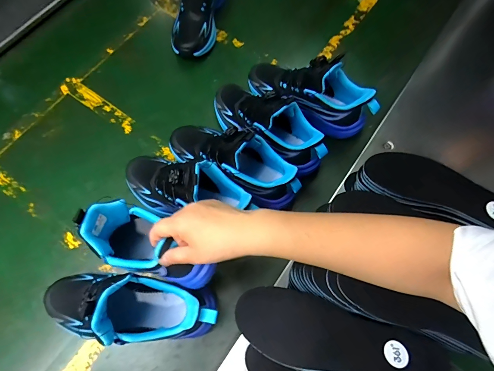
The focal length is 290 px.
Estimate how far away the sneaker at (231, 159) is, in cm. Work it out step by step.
Edge pixels: (176, 128), (295, 197)
True size parallel to the image plane ~ 23.3 cm
Apparent size = sqrt((295 - 176)**2 + (197 - 128)**2) = 138 px
Depth = focal length * true size / apparent size = 290 * 23.3 / 138 = 49.0 cm
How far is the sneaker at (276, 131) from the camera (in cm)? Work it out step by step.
Edge pixels: (218, 89), (324, 156)
True size parallel to the image plane ~ 22.7 cm
Apparent size = sqrt((324 - 218)**2 + (156 - 89)**2) = 125 px
Depth = focal length * true size / apparent size = 290 * 22.7 / 125 = 52.7 cm
